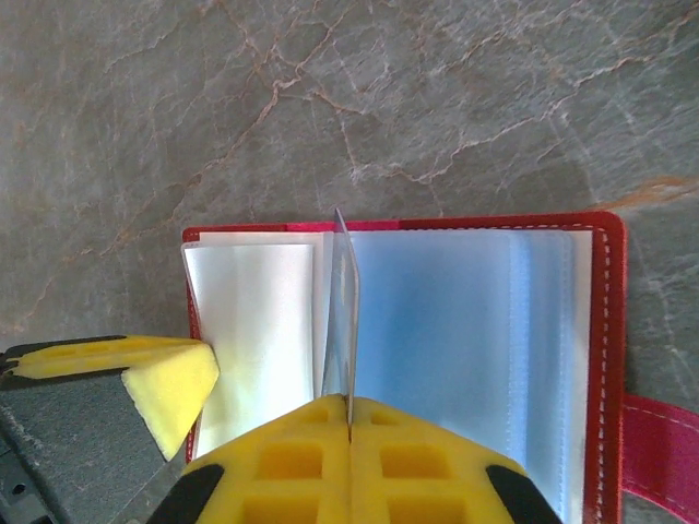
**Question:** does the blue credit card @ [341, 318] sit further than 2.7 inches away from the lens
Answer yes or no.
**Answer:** Yes

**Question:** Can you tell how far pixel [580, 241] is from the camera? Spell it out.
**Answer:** Four inches

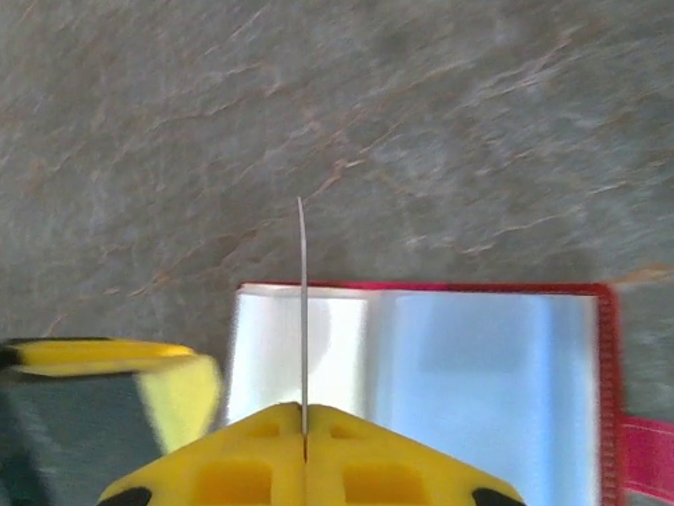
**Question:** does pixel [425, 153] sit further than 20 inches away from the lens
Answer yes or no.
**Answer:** No

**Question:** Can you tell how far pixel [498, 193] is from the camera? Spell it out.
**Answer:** Eight inches

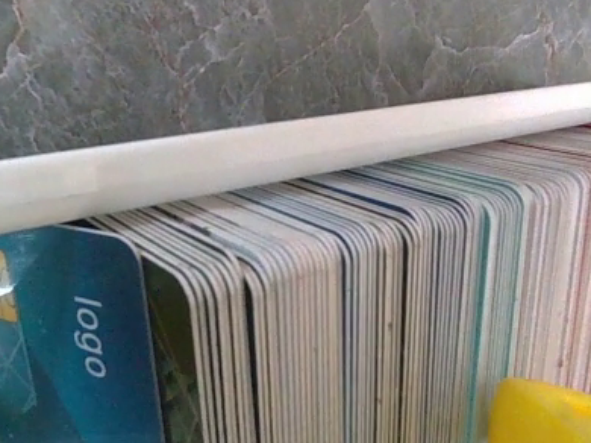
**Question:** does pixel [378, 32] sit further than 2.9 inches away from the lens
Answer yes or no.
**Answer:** Yes

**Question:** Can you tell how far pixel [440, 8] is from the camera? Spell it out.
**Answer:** Six inches

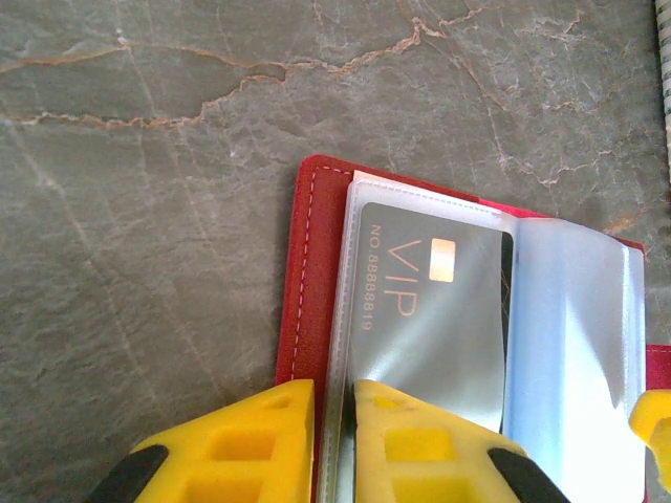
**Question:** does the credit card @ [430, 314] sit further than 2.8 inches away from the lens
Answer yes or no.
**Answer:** Yes

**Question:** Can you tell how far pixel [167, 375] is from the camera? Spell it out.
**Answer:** Three inches

